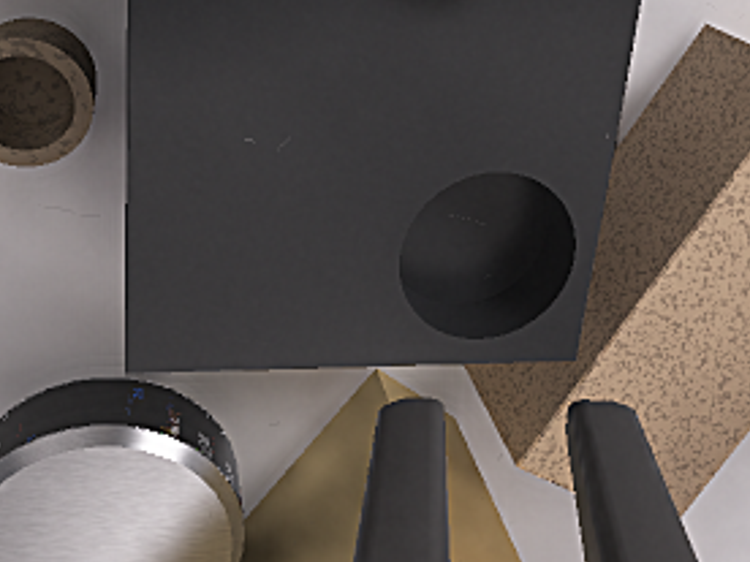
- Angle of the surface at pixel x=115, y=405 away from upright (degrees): 0
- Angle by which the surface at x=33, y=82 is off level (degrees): 0
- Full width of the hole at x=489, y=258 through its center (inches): 1.8
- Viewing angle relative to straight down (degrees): 29
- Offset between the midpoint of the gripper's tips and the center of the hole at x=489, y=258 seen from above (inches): 2.5
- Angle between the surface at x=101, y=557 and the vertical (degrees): 90
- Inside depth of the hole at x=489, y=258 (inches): 0.8
